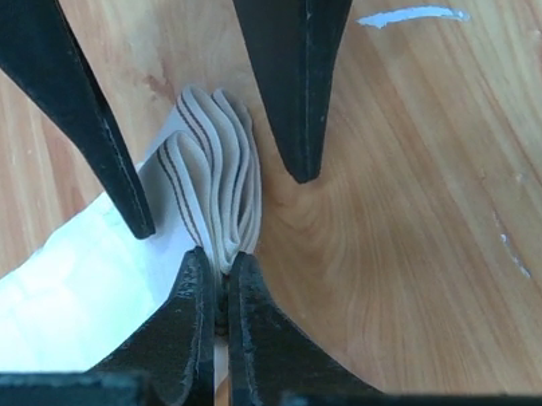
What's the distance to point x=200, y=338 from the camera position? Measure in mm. 92
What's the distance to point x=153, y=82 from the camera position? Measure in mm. 234
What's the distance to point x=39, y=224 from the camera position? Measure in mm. 257
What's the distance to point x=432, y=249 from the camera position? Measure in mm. 166
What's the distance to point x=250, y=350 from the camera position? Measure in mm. 87
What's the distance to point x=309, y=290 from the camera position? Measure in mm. 183
